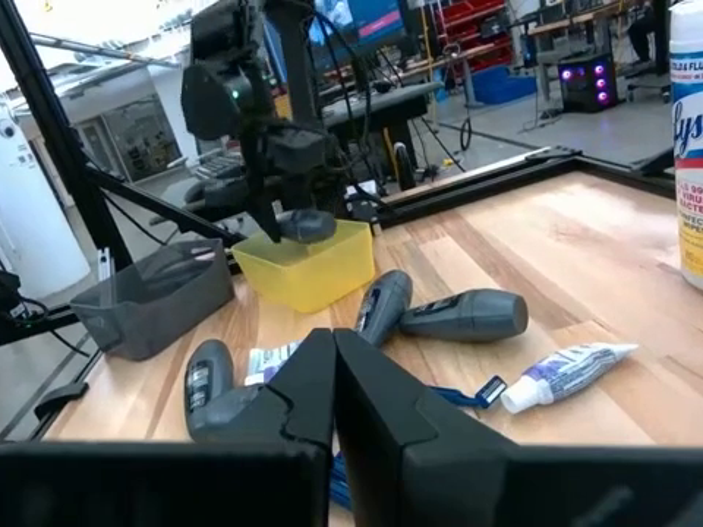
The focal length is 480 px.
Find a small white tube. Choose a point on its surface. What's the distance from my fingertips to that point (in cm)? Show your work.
Where the fingertips would meet: pixel (333, 347), depth ≈ 10.9 cm
Small white tube: pixel (568, 371), depth ≈ 31.7 cm
Ahead = object depth - fingertip depth = 31.7 - 10.9 = 20.8 cm
Right of the fingertips ≈ 17.9 cm
Down from the fingertips ≈ 5.2 cm
Distance = √(ahead² + right² + down²) = √(20.8² + 17.9² + 5.2²) = 27.9 cm
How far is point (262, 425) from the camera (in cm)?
6.2
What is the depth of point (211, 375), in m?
0.43
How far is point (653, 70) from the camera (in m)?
4.67
